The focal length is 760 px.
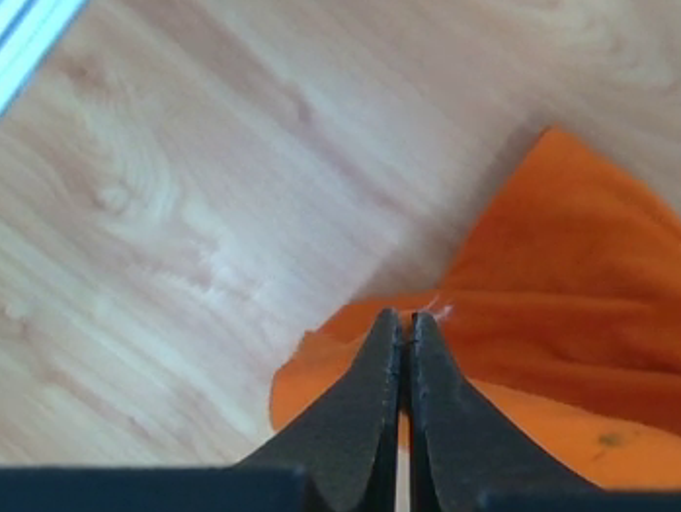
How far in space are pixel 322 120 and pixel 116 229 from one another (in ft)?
0.372

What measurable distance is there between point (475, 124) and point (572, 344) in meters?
0.113

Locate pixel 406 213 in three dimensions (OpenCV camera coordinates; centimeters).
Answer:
(3.2, -2.0, 36.3)

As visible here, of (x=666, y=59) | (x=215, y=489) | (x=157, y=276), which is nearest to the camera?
(x=215, y=489)

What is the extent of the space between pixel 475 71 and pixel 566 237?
0.089 metres

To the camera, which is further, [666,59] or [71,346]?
[71,346]

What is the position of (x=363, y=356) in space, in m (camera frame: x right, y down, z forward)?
(0.004, 0.016, 0.120)

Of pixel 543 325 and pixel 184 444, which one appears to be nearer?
pixel 543 325

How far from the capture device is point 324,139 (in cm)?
36.4

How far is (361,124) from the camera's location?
0.362 metres

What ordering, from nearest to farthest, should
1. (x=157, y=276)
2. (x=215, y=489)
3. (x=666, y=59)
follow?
(x=215, y=489)
(x=666, y=59)
(x=157, y=276)

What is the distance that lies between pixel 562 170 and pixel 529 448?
279 millimetres

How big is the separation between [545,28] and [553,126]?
0.046 meters

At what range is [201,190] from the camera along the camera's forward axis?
1.223ft

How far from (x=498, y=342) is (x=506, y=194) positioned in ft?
0.227

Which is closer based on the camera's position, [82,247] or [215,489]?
[215,489]

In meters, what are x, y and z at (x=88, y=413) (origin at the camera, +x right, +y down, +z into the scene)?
(-0.123, 0.077, 0.389)

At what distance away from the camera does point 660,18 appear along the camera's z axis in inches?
13.46

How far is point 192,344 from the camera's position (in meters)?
0.381

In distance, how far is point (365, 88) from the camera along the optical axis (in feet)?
1.180

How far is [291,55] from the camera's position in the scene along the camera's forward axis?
36.2cm

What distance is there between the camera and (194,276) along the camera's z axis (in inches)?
14.85

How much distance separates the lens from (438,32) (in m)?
0.354
